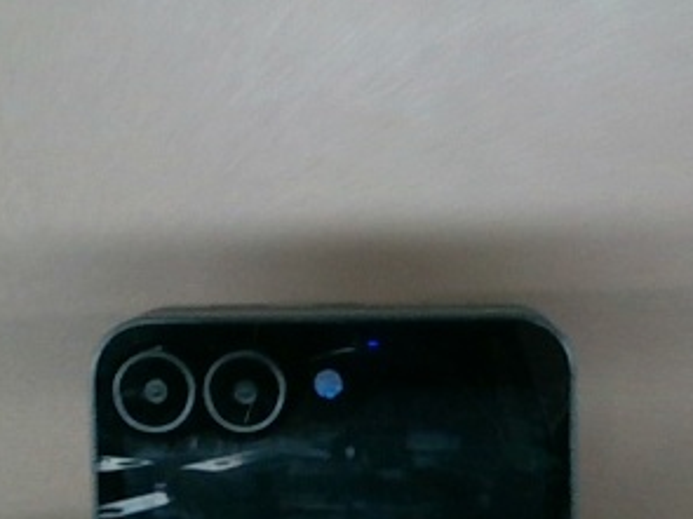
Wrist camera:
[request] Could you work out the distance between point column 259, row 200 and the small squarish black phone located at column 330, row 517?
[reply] 7.1 centimeters
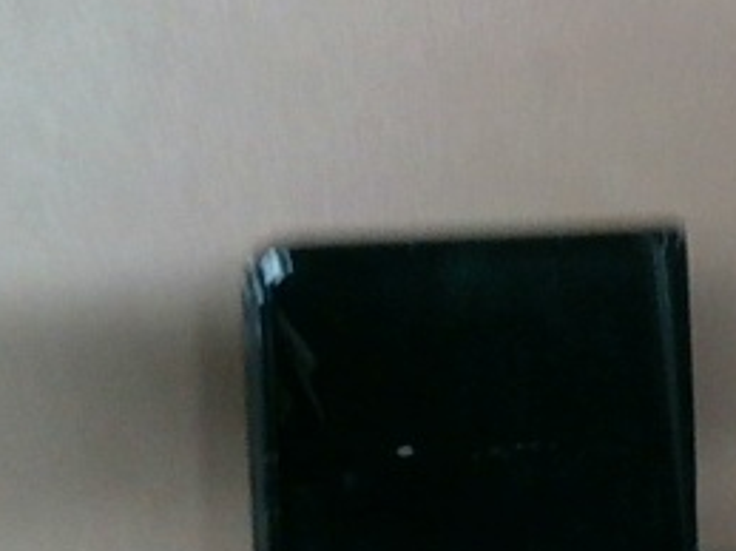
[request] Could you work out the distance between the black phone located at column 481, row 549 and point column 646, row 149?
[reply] 7.3 centimeters
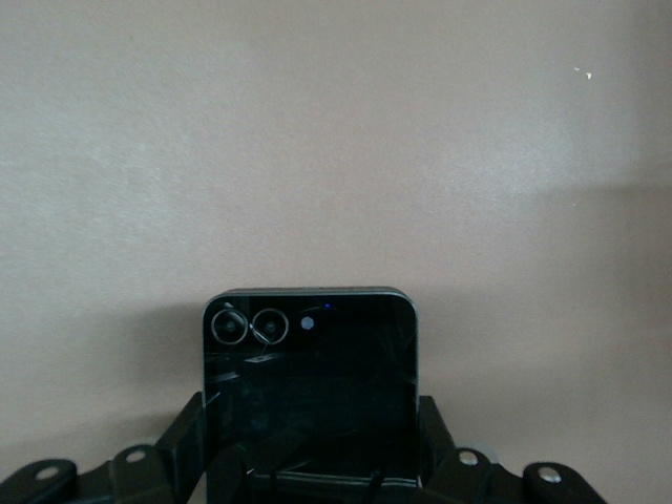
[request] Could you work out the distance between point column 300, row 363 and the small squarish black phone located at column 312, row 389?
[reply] 0.9 centimeters
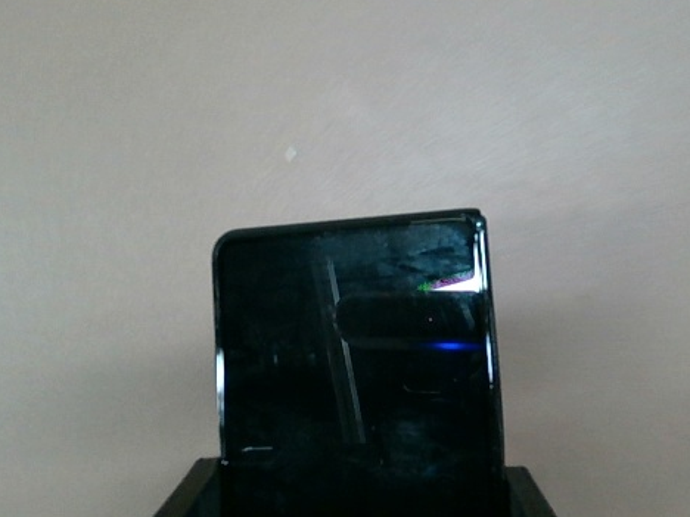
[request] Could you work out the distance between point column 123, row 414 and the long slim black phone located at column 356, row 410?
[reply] 12.3 centimeters
